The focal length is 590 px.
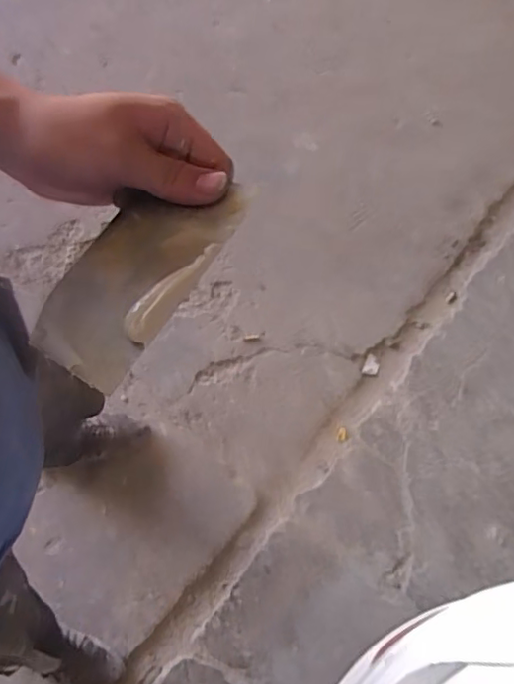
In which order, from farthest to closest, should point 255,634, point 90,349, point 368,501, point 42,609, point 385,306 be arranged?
1. point 385,306
2. point 368,501
3. point 255,634
4. point 42,609
5. point 90,349

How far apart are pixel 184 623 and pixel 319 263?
3.482ft

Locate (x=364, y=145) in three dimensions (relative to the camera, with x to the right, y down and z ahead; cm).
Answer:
(34.5, -65.8, 202.9)

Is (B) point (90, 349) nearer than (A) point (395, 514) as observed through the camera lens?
Yes

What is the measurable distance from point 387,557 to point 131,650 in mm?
647

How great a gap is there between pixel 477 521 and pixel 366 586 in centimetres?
33.3

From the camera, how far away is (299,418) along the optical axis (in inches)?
63.79

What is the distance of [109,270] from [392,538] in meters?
1.351

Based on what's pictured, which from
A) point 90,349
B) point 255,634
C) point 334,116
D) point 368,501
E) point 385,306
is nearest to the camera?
point 90,349

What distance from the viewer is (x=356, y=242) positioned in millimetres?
1869

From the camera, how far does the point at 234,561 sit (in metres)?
1.440

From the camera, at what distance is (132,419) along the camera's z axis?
4.929 feet

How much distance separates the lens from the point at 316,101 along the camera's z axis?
2.132 meters

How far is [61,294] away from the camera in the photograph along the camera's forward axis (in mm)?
324

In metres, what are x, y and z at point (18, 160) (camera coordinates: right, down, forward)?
(-0.145, -0.110, 0.340)

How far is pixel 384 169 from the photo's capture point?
200.7 centimetres

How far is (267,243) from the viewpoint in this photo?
181.7 centimetres

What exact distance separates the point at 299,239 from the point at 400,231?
1.070 feet

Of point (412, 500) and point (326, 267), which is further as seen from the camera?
point (326, 267)

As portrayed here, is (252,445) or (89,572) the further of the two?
(252,445)

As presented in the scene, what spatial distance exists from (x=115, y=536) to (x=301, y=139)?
1.384 m

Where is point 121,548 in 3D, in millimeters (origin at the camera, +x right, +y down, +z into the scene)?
(-340, 508, 1431)

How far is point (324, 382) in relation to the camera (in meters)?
1.665
